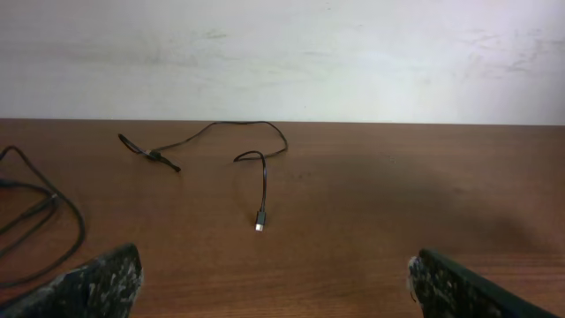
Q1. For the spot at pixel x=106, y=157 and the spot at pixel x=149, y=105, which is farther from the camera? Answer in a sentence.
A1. The spot at pixel x=149, y=105 is deeper.

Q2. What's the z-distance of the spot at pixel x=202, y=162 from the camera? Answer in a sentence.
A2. The camera is 46cm from the spot at pixel x=202, y=162.

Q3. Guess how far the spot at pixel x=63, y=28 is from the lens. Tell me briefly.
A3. 50cm, roughly.

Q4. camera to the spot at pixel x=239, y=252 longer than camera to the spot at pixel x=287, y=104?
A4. no

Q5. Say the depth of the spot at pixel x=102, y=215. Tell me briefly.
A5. Close to 34cm.

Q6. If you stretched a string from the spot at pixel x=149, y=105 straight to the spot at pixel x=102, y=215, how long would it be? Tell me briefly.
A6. About 30cm.

